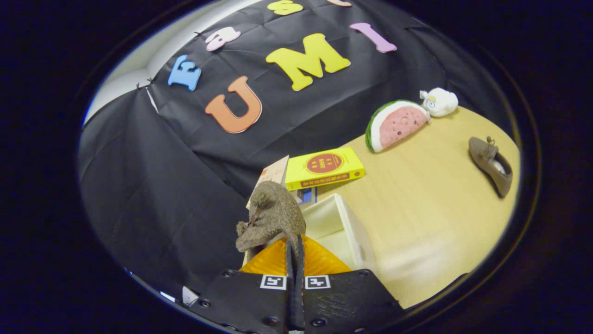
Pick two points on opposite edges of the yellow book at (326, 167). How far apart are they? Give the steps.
Physical span ≈ 26.6 cm
Edges: (286, 175), (359, 161)
Span in the image = sqrt((359 - 286)^2 + (175 - 161)^2) = 74 px
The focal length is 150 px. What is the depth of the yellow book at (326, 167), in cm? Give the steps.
Distance = focal length * physical span / span in the image = 150 * 26.6 / 74 = 53.9 cm
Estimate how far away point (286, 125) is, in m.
0.776
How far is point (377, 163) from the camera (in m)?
0.496
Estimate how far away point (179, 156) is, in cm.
71.8
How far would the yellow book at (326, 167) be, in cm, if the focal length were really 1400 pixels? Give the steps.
Distance = focal length * physical span / span in the image = 1400 * 26.6 / 74 = 503.2 cm
